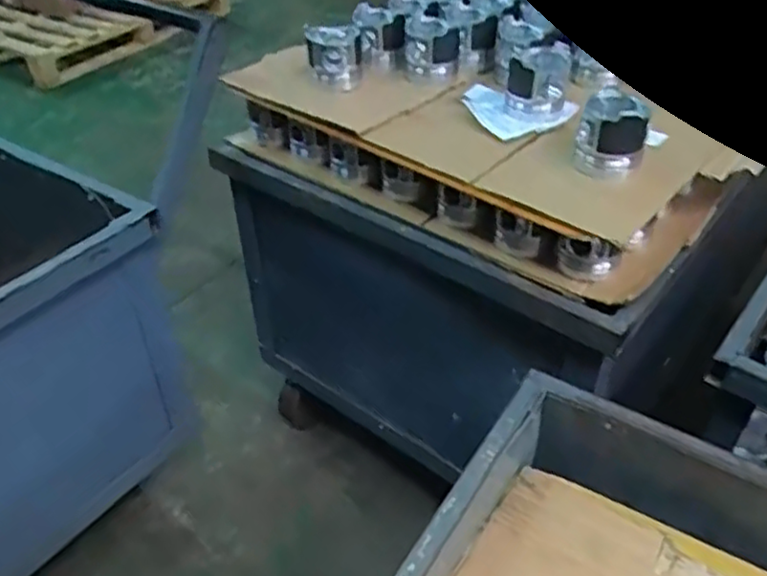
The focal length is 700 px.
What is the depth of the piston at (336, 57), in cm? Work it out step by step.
Endpoints: (344, 25), (344, 90)
Physical size ≈ 10.1 cm
Size in the image = 90 − 25 = 65 px
Distance = focal length × physical size / size in the image = 700 × 10.1 / 65 = 108.8 cm
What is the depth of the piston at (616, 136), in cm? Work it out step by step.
Endpoints: (612, 84), (612, 177)
Physical size ≈ 11.4 cm
Size in the image = 177 − 84 = 93 px
Distance = focal length × physical size / size in the image = 700 × 11.4 / 93 = 85.8 cm
